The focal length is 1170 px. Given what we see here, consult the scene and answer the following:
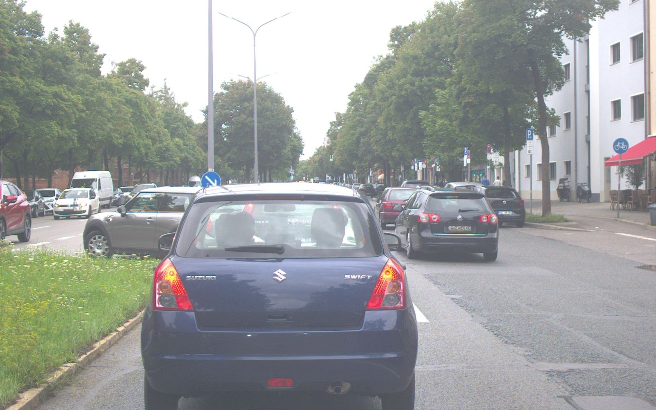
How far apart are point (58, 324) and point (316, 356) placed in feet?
12.6

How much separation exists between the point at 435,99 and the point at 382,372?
64.2 m

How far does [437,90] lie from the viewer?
6572cm

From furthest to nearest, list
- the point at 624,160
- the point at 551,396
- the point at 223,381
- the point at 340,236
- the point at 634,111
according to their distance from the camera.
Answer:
the point at 634,111 → the point at 624,160 → the point at 551,396 → the point at 340,236 → the point at 223,381

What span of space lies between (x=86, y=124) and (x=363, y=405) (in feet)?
242

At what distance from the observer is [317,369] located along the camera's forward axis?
6.74m

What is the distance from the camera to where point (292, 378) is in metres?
6.65

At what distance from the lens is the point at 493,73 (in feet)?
139

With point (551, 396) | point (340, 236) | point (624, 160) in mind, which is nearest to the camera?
point (340, 236)

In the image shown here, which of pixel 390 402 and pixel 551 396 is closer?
pixel 390 402

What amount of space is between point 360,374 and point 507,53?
111 feet

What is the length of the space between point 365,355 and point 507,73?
3655 cm

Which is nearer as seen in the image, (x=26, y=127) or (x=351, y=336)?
(x=351, y=336)

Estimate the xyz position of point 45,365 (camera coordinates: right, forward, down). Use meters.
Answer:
(-1.99, 8.32, 1.16)

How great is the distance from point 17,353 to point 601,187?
2296 inches

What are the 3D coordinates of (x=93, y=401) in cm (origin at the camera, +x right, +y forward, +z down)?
(-161, 812, 138)

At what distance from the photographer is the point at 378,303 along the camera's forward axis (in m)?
6.81

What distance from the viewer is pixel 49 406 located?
7.86 m

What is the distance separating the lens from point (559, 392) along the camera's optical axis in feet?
27.9

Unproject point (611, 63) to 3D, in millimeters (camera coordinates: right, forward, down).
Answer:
(15266, 62646, -7334)

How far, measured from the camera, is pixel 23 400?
7431 millimetres

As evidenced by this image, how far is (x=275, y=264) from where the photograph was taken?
6758mm

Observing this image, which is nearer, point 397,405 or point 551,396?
point 397,405
